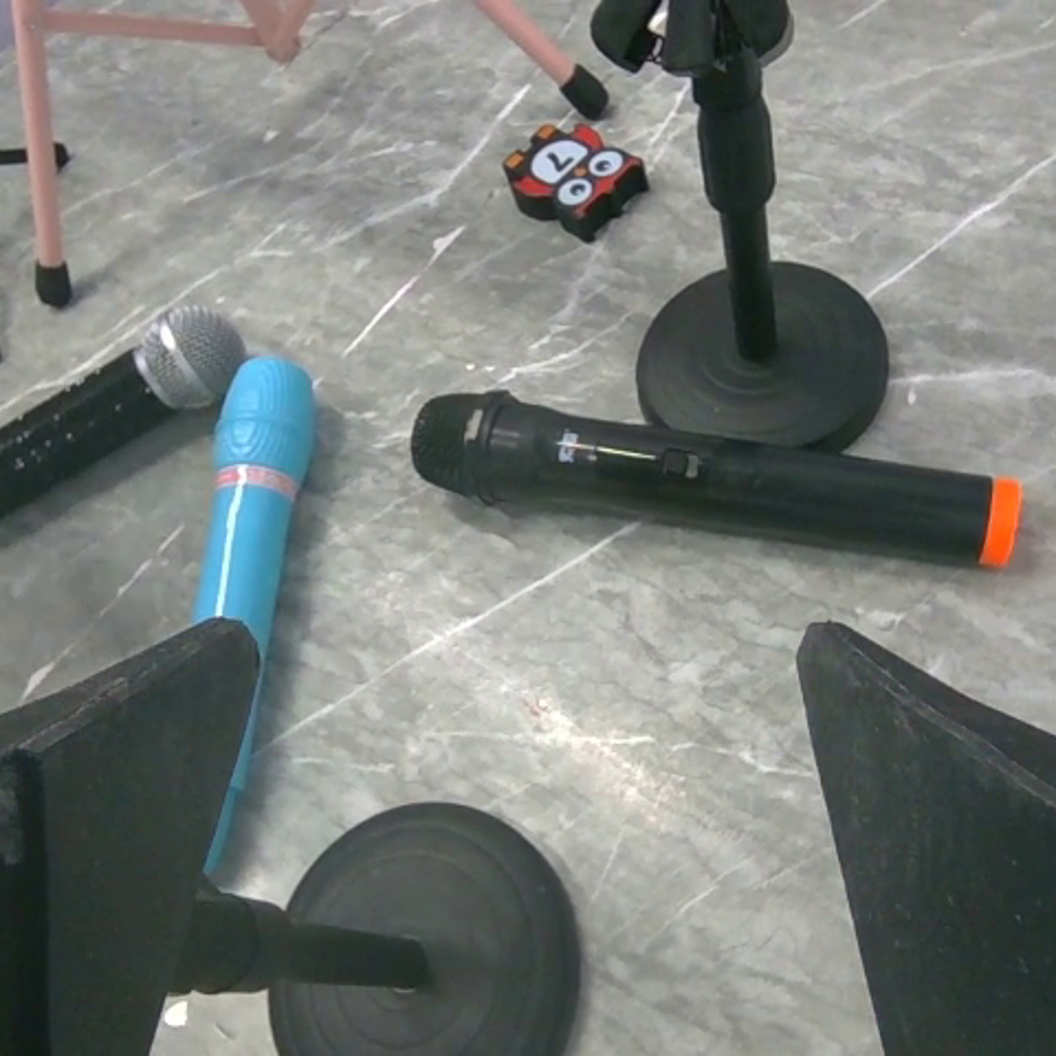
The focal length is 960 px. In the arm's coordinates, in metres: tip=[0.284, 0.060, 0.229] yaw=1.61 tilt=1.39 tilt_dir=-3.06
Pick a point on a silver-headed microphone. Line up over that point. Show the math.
Silver-headed microphone: pixel (172, 375)
Going straight down, the gripper lands at: (697, 878)
Error right in the image ≈ -0.236 m
Error up in the image ≈ 0.238 m
Image right, in the arm's axes = (cos(yaw), sin(yaw)) = (cos(1.61), sin(1.61)) = (-0.039, 0.999)
Image up, in the arm's axes = (-sin(yaw), cos(yaw)) = (-0.999, -0.039)
Move = error right · image right + error up · image up = -0.236 · (-0.039, 0.999) + 0.238 · (-0.999, -0.039) = (-0.229, -0.245) m
New position = tip + move = (0.284, 0.060) + (-0.229, -0.245) = (0.055, -0.185) m
Distance to move = √((-0.229)² + (-0.245)²) = 0.335 m
Lined up to begin with (within 0.02 m)? 0.335 ≥ 0.02, so no
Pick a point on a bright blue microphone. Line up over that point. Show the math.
Bright blue microphone: pixel (262, 430)
Going straight down, the gripper lands at: (697, 878)
Error right in the image ≈ -0.178 m
Error up in the image ≈ 0.195 m
Image right, in the arm's axes = (cos(yaw), sin(yaw)) = (cos(1.61), sin(1.61)) = (-0.039, 0.999)
Image up, in the arm's axes = (-sin(yaw), cos(yaw)) = (-0.999, -0.039)
Move = error right · image right + error up · image up = -0.178 · (-0.039, 0.999) + 0.195 · (-0.999, -0.039) = (-0.188, -0.185) m
New position = tip + move = (0.284, 0.060) + (-0.188, -0.185) = (0.096, -0.125) m
Distance to move = √((-0.188)² + (-0.185)²) = 0.264 m
Lined up to begin with (within 0.02 m)? 0.264 ≥ 0.02, so no
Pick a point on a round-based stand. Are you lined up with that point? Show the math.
Round-based stand: pixel (795, 397)
Going straight down, the gripper lands at: (697, 878)
Error right in the image ≈ 0.057 m
Error up in the image ≈ 0.187 m
Image right, in the arm's axes = (cos(yaw), sin(yaw)) = (cos(1.61), sin(1.61)) = (-0.039, 0.999)
Image up, in the arm's axes = (-sin(yaw), cos(yaw)) = (-0.999, -0.039)
Move = error right · image right + error up · image up = 0.057 · (-0.039, 0.999) + 0.187 · (-0.999, -0.039) = (-0.189, 0.050) m
New position = tip + move = (0.284, 0.060) + (-0.189, 0.050) = (0.095, 0.110) m
Distance to move = √((-0.189)² + 0.050²) = 0.196 m
Lined up (within 0.02 m)? 0.196 ≥ 0.02, so no
